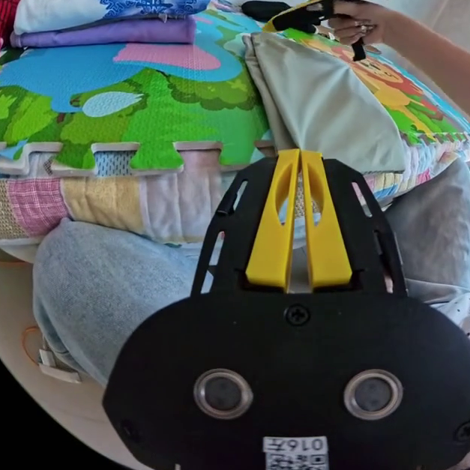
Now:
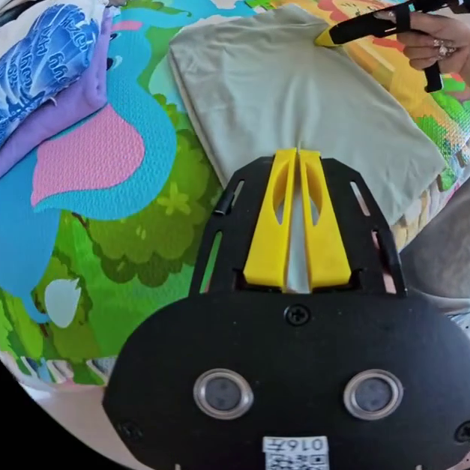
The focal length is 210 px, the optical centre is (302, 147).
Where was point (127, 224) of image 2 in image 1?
[201, 83]
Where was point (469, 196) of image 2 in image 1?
[440, 190]
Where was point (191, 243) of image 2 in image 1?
[244, 101]
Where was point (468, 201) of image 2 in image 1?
[440, 195]
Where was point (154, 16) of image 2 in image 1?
[220, 21]
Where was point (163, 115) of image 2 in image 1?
[233, 58]
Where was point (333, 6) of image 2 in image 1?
[342, 53]
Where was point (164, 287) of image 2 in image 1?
[216, 113]
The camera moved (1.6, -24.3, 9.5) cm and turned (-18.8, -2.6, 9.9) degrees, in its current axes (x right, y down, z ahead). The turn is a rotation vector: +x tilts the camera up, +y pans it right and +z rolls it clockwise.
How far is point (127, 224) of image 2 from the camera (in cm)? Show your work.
Same point in image 1: (201, 83)
Lens distortion: too large to triangulate
Depth by eye ~ 16.5 cm
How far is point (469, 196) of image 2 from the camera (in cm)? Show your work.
Same point in image 1: (440, 190)
Lens distortion: too large to triangulate
Depth by eye ~ 42.2 cm
